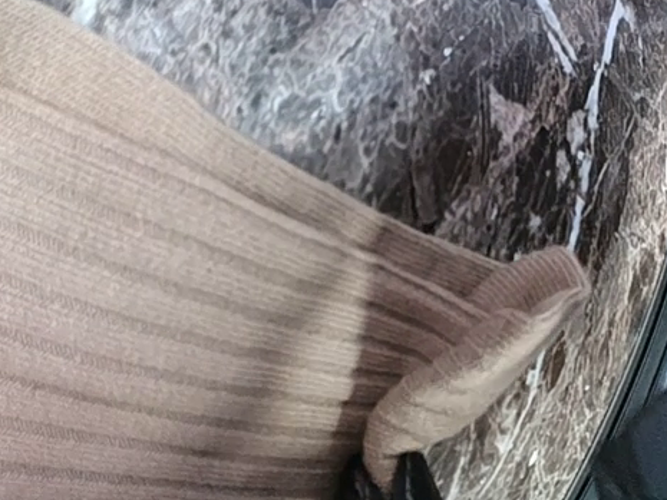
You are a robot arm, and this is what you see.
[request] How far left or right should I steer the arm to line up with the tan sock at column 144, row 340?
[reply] The side-to-side move that centers the gripper on the tan sock at column 144, row 340 is 35 mm to the left.
